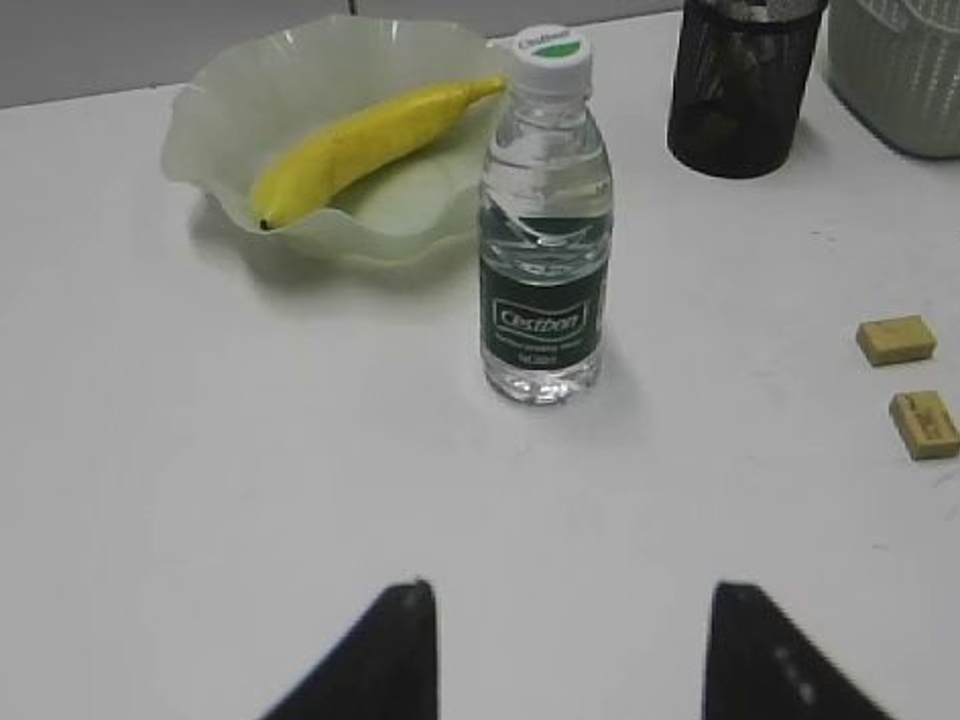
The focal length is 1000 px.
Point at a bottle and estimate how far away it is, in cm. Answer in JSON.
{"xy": [544, 190], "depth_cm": 39.1}
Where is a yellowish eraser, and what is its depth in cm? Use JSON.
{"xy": [920, 413], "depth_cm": 46.0}
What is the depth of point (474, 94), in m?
0.592
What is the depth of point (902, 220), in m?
0.580
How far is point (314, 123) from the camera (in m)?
0.619
